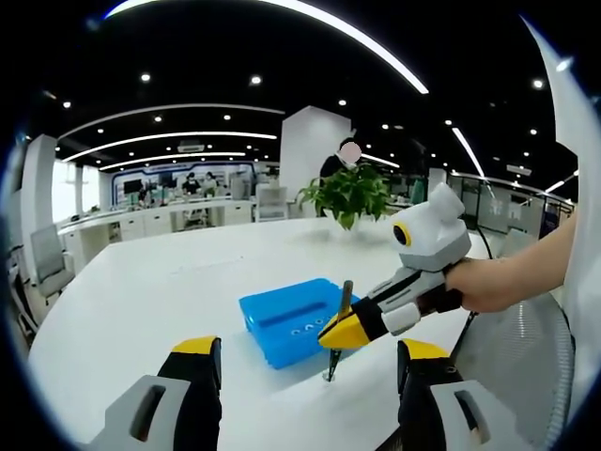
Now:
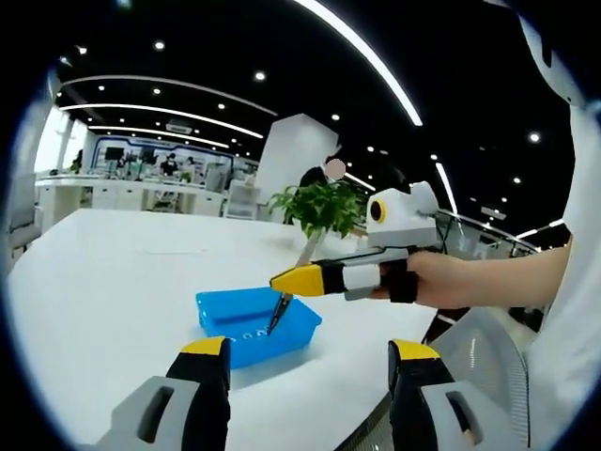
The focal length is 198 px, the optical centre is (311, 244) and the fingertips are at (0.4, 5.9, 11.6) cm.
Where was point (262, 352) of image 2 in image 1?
[310, 347]
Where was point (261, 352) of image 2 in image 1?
[309, 347]
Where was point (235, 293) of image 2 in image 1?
[278, 292]
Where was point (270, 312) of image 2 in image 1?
[320, 304]
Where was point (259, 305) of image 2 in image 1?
[306, 299]
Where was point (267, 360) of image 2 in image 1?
[315, 354]
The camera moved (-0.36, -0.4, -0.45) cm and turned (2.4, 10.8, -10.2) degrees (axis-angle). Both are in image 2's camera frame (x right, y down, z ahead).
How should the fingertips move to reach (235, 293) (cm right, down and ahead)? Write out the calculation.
In image 1: (278, 292)
Lens distortion: small
Corrected for the turn = (278, 292) rotated by (-2.4, -10.8, 10.2) degrees = (228, 293)
Parallax in x = 228 - 235 = -7 px, too small to triangulate
Depth by eye ≈ 30.0 cm
Right of the camera ≈ -12.4 cm
Down from the camera ≈ 7.9 cm
Offset = (right, down, depth) - fingertips = (-12.4, 7.9, 30.0) - (0.4, 5.9, 11.6) = (-12.8, 2.0, 18.4) cm
Would the fingertips close on that exact spot? no
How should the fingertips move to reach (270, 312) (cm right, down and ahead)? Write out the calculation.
In image 1: (320, 304)
Lens distortion: small
Corrected for the turn = (320, 304) rotated by (-2.4, -10.8, 10.2) degrees = (271, 311)
Parallax in x = 271 - 270 = 1 px, too small to triangulate
Depth by eye ≈ 35.4 cm
Right of the camera ≈ -7.6 cm
Down from the camera ≈ 12.7 cm
Offset = (right, down, depth) - fingertips = (-7.6, 12.7, 35.4) - (0.4, 5.9, 11.6) = (-8.0, 6.8, 23.8) cm
Would the fingertips close on that exact spot? no
